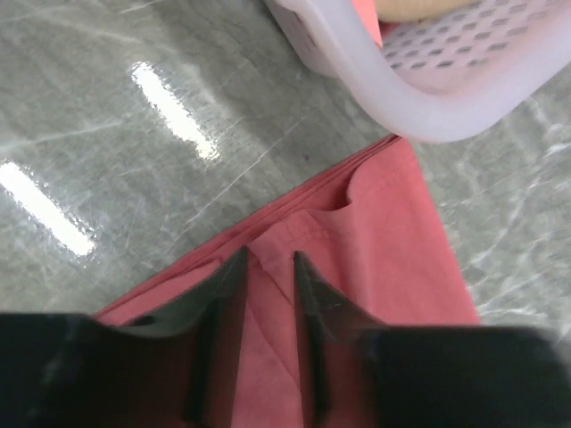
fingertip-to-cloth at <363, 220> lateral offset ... Right 54 millimetres
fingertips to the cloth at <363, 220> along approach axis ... 53 millimetres
